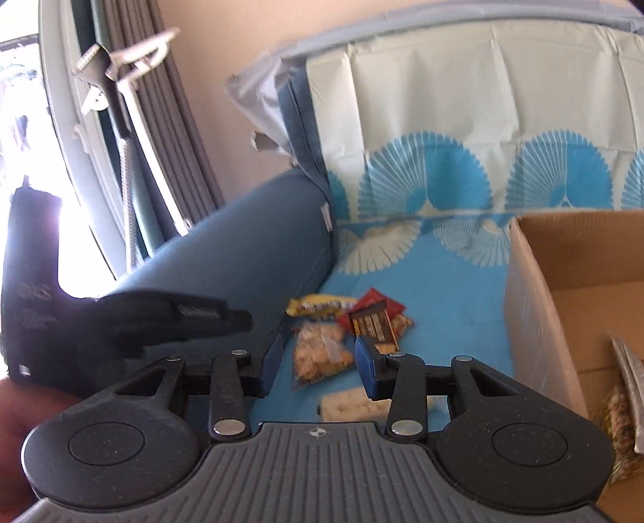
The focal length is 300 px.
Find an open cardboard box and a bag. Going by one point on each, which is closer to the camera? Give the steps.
Open cardboard box: at (531, 322), depth ≈ 20.4 cm
Bag: at (322, 354), depth ≈ 32.9 cm
Comparison: 20.4 < 32.9
Closer to the camera: open cardboard box
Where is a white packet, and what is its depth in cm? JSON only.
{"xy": [350, 406], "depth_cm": 26.2}
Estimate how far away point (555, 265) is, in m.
0.28
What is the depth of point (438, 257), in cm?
48.4
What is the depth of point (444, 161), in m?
0.51
